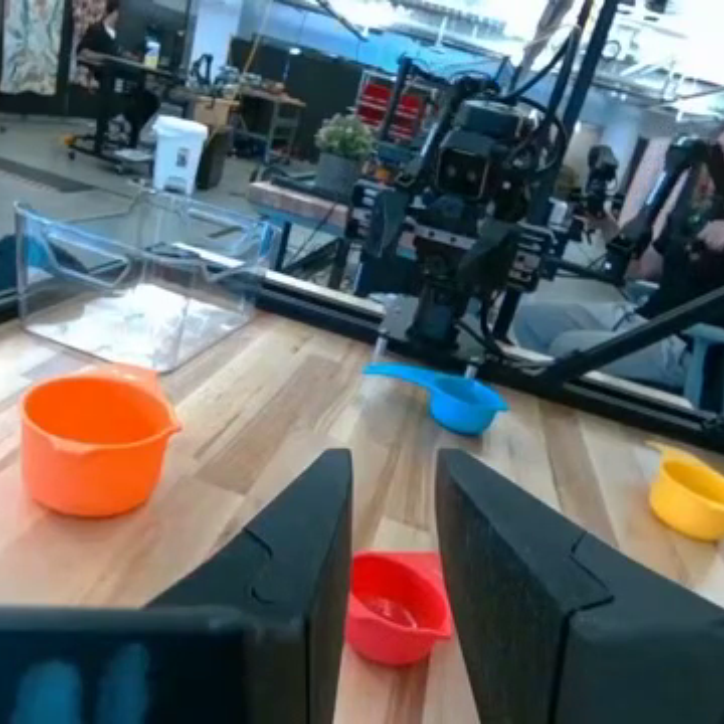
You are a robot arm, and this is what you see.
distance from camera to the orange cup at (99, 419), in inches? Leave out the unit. 16.2
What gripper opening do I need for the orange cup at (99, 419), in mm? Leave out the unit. 73
